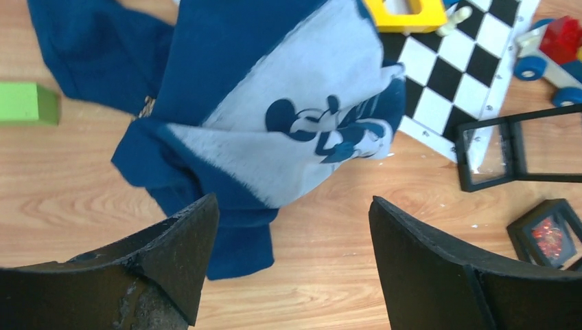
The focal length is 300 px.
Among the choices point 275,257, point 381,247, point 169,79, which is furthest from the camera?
point 275,257

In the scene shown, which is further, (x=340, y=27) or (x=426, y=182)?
(x=426, y=182)

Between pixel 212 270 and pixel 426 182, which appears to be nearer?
pixel 212 270

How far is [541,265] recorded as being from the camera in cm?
30.3

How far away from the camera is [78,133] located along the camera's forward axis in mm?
221

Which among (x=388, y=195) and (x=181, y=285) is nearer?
(x=181, y=285)

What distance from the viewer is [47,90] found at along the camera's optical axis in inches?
8.10

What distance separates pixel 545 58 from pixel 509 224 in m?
0.179

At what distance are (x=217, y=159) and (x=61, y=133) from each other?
141 mm

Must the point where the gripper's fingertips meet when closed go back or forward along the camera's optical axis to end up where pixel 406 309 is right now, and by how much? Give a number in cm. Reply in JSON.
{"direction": "back", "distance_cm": 5.0}

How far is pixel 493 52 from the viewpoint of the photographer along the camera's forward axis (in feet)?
1.044

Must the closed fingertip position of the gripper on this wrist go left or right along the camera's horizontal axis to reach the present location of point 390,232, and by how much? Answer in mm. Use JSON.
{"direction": "right", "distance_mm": 38}

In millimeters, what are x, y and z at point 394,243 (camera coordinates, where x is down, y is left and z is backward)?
(28, -37, -111)

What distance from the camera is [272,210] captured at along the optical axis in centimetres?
20.4

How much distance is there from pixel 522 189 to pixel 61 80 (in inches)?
17.62

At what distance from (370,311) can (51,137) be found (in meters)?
0.303

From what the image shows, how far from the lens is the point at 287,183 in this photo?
186mm

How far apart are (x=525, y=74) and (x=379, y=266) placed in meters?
0.317

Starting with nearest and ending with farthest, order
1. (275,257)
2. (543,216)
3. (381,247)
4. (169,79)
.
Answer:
(381,247) < (169,79) < (275,257) < (543,216)

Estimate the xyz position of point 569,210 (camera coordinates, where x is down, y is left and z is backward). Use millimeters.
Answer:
(46, -295, -317)

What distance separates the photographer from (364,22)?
0.214 metres

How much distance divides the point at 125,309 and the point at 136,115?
198 millimetres

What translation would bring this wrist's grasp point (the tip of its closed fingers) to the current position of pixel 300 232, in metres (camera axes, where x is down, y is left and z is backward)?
(0.039, -0.005, -0.114)

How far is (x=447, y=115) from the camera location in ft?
0.991

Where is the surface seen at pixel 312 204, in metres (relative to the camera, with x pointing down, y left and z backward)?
(0.033, -0.015, -0.266)

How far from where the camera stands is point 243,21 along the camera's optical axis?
0.183 meters

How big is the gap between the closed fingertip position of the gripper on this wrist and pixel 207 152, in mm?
58
